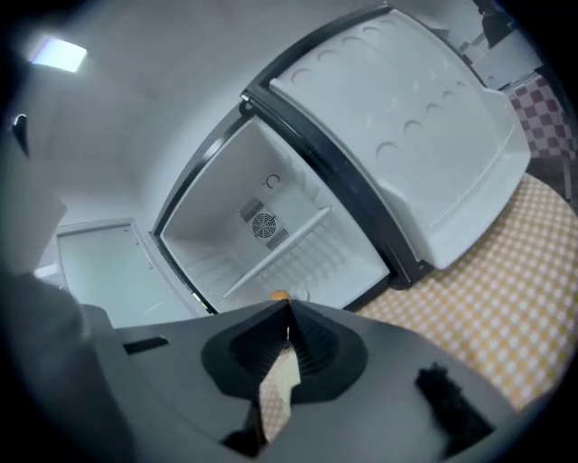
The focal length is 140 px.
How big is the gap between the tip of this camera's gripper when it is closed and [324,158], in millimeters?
173

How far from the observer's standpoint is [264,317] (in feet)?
0.242

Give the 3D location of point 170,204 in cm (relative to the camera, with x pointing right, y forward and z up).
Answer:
(-28.8, 26.3, 6.2)

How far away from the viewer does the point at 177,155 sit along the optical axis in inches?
40.72

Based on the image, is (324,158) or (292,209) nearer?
(324,158)

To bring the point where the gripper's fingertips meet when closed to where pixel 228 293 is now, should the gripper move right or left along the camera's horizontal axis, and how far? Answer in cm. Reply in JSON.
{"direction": "left", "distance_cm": 15.6}

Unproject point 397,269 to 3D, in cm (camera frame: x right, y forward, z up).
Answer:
(19.2, 20.1, -6.9)

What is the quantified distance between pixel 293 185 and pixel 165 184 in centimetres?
153.2

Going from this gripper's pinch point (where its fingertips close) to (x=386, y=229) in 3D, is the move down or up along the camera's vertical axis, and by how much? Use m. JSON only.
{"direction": "up", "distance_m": 0.055}

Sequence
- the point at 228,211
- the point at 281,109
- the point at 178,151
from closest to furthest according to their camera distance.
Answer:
1. the point at 281,109
2. the point at 228,211
3. the point at 178,151

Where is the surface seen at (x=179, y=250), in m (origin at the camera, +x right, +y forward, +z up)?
(-0.294, 0.303, -0.052)

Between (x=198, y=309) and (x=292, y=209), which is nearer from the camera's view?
(x=292, y=209)

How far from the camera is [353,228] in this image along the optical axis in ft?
0.820

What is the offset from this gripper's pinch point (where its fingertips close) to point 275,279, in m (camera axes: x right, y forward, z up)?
(-0.048, 0.377, -0.129)

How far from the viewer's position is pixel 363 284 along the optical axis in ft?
0.835

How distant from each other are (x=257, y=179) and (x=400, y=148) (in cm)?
37.4

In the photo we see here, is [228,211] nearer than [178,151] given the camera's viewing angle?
Yes

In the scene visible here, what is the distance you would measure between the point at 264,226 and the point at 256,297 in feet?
0.786

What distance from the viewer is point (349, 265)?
350mm

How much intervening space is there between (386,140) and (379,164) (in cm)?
3.3

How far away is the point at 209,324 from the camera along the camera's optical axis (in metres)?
0.057

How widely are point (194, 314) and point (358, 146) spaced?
1.602 metres

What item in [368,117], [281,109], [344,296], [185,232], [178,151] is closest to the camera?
[368,117]

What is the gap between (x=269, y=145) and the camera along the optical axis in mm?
263

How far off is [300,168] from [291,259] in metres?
0.314

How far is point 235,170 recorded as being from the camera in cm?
30.6

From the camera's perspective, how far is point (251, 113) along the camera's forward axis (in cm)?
20.5
